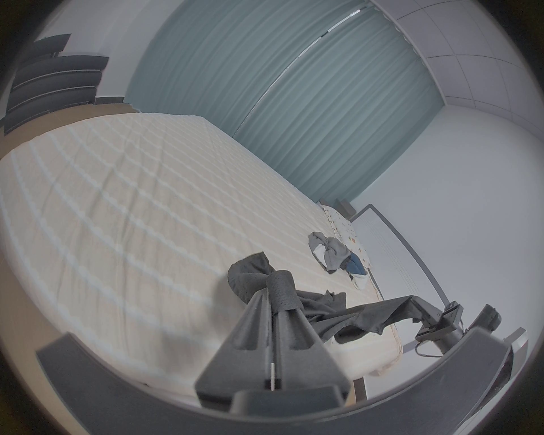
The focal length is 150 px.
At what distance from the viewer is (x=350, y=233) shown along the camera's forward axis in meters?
1.252

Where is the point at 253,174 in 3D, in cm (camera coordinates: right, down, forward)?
(-11.6, -27.3, 89.7)

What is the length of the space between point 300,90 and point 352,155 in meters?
0.937

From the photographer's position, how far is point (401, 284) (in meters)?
0.865

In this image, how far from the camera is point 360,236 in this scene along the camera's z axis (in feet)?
4.791

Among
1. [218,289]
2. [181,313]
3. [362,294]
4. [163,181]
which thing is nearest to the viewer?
[181,313]

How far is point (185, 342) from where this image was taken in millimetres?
170

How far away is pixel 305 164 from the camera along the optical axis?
1637mm

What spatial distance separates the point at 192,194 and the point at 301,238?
53.0 centimetres

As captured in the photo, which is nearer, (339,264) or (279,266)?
(279,266)

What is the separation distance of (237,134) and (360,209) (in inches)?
67.96

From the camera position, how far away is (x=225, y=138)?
1.060 meters

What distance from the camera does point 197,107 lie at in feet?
4.085

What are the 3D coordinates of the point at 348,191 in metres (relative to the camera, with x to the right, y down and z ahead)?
(1.028, -0.357, 1.822)

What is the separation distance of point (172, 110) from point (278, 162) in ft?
4.547

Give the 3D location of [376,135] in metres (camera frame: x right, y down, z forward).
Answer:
(1.242, -0.984, 1.383)

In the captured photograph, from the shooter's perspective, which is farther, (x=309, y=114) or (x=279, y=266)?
(x=309, y=114)

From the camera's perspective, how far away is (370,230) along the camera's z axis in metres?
1.391

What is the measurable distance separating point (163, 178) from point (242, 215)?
286 millimetres

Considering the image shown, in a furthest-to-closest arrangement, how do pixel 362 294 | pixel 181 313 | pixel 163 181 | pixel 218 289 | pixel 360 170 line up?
pixel 360 170 → pixel 362 294 → pixel 163 181 → pixel 218 289 → pixel 181 313

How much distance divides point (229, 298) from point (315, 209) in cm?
123.2

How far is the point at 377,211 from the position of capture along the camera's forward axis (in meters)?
1.440

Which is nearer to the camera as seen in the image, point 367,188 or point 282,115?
point 282,115
